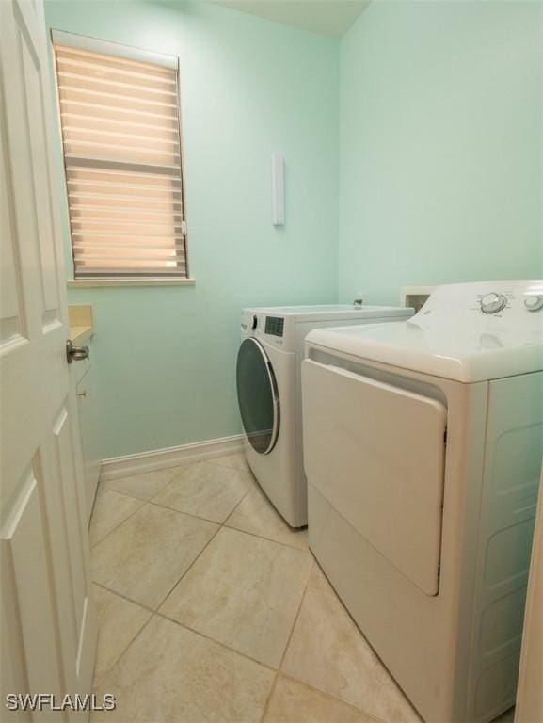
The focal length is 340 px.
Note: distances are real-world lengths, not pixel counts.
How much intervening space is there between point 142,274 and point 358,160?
1429 mm

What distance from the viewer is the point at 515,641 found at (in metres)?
0.78

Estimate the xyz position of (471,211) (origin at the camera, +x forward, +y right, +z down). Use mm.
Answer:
(1311, 779, -586)

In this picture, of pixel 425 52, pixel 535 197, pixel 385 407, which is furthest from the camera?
pixel 425 52

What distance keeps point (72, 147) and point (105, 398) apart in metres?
1.30

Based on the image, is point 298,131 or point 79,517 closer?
point 79,517

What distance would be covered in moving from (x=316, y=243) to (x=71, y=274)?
1455mm

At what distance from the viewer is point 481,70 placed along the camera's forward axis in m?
1.21

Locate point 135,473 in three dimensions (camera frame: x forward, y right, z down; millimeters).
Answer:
(1957, -795, 655)

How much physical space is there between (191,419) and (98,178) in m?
1.42

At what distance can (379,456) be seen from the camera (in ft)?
2.55

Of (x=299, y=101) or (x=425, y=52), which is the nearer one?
(x=425, y=52)

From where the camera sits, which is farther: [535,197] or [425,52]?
[425,52]

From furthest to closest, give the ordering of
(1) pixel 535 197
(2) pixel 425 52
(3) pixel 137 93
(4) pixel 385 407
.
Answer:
(3) pixel 137 93
(2) pixel 425 52
(1) pixel 535 197
(4) pixel 385 407

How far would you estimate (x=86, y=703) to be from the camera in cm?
77

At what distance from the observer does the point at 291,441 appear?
137 centimetres

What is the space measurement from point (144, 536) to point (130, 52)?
2.32m

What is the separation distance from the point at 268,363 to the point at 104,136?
58.4 inches

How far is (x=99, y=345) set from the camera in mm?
1808

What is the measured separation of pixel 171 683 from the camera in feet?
2.93

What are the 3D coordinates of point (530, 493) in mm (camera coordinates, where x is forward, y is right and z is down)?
(703, 542, 277)

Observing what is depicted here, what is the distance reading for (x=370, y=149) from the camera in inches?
73.7

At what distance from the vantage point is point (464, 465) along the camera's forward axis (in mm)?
603
